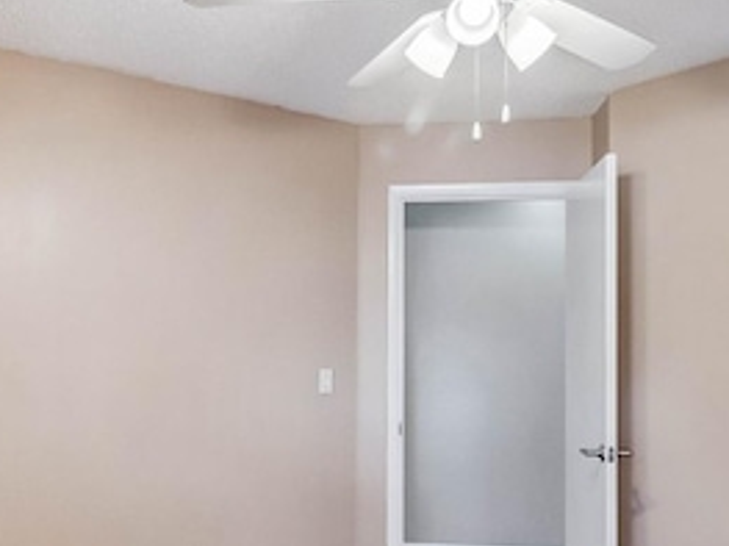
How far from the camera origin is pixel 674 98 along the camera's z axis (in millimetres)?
3373

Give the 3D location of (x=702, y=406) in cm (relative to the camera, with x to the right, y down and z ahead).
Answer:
(126, 52, 315)

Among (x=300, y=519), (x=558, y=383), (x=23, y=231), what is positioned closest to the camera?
(x=23, y=231)

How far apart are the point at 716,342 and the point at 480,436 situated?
2.02m

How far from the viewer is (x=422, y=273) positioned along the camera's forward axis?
5.07 metres

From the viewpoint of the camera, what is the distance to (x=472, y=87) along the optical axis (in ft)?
11.4

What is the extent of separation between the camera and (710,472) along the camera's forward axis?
3.10 metres

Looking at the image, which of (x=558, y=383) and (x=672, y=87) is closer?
(x=672, y=87)

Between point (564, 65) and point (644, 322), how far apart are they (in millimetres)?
1047

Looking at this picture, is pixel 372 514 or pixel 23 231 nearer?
pixel 23 231

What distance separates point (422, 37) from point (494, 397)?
3176mm

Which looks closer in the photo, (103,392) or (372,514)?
(103,392)

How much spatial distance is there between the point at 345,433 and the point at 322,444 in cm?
13

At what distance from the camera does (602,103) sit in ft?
12.1

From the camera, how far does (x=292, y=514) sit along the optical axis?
3.57m

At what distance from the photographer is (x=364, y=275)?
3936 mm

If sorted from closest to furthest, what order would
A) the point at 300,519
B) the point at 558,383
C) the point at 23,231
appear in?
the point at 23,231, the point at 300,519, the point at 558,383

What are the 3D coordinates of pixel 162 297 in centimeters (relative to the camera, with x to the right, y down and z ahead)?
(-81, 11, 327)

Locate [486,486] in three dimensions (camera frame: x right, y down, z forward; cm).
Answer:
(72, 130, 489)

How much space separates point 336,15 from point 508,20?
75 cm

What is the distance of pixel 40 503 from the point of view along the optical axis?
2.85 m

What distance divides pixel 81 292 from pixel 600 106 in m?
2.30

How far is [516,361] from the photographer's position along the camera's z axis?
16.3ft
